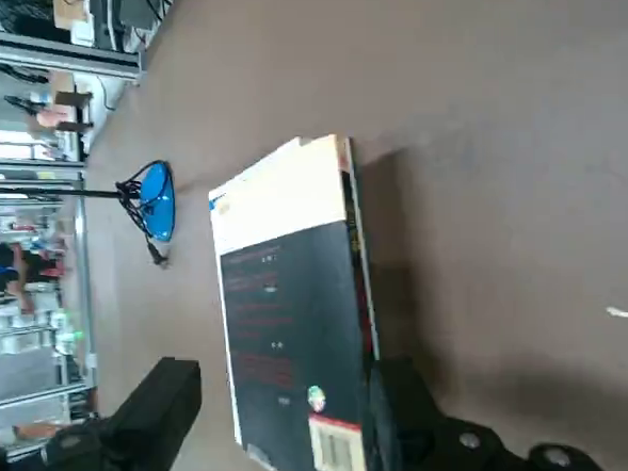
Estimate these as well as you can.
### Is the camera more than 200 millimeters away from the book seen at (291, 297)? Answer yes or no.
yes

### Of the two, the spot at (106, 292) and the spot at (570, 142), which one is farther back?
the spot at (106, 292)

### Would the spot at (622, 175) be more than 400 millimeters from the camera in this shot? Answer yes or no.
no

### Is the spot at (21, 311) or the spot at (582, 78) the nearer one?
the spot at (582, 78)

